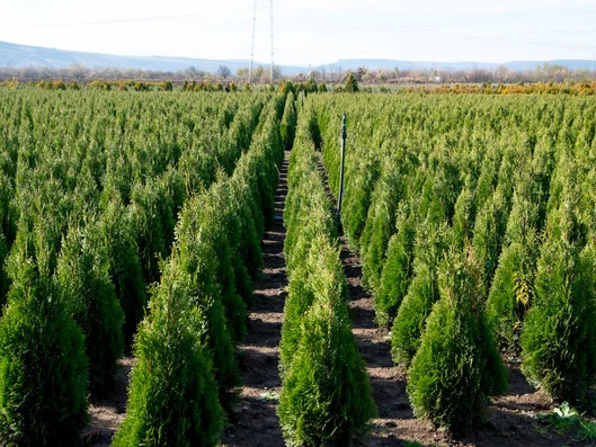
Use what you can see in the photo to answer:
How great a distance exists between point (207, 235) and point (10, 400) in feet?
9.07

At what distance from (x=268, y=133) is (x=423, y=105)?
16.2m

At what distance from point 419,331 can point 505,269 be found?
165cm

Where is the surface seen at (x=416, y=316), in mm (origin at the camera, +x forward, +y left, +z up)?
(6746, -1304, -1031)

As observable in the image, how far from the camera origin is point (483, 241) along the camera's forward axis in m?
9.13

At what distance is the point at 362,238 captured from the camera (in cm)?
1111

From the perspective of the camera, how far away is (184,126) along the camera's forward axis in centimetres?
2445

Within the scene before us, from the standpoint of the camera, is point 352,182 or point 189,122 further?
point 189,122

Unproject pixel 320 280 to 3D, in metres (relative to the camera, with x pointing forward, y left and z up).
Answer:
(5.99, -0.22, -0.56)

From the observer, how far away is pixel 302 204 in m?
9.76

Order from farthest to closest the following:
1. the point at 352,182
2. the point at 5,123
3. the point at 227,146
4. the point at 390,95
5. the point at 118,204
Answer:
the point at 390,95 → the point at 5,123 → the point at 227,146 → the point at 352,182 → the point at 118,204

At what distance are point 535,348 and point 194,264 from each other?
3797 millimetres

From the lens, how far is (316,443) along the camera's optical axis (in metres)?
5.36

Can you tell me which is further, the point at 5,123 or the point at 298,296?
the point at 5,123

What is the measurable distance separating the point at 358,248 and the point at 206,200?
4550 mm

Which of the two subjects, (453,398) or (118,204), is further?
(118,204)

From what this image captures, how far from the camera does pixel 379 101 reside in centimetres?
3646

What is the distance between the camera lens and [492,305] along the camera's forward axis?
7774 millimetres

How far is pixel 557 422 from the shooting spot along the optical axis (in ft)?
20.6

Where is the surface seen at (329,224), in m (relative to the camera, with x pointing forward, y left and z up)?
(8.71, -0.45, -0.02)

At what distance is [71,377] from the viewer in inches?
218

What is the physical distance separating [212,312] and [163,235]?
4371 millimetres

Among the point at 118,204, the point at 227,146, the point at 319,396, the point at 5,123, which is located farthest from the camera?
the point at 5,123
